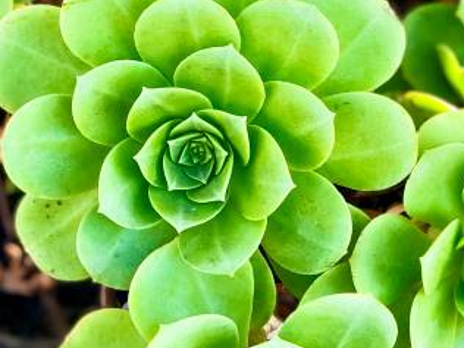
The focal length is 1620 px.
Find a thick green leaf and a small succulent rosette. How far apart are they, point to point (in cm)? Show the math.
Thick green leaf: pixel (187, 292), depth ≈ 41.9 cm
Small succulent rosette: pixel (197, 102), depth ≈ 42.2 cm
Gap across the image ≈ 4.9 cm
Depth gap = 42.2 - 41.9 = 0.3 cm
Straight-line distance = sqrt(gap across the image^2 + depth gap^2) = sqrt(4.9^2 + 0.3^2) = 4.9 cm
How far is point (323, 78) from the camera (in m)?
0.428
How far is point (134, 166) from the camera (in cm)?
42.5
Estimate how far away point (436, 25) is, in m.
0.540
